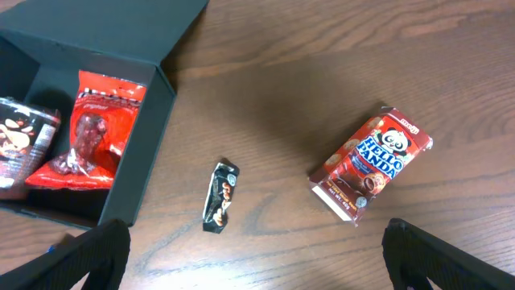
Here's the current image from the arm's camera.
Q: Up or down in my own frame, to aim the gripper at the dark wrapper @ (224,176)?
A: To aim directly at the dark wrapper @ (224,176), the end effector must shift, in its own frame, down.
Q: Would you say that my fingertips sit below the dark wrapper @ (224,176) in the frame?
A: Yes.
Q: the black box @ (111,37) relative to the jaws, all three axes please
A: Should be 165 mm to the left, 59 mm up and 245 mm forward.
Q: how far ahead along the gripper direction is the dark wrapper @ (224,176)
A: 200 mm ahead.
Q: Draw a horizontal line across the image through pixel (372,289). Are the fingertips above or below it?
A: The fingertips appear above pixel (372,289) in the image.
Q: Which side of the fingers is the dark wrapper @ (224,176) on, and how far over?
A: I'd say 39 mm to the left.
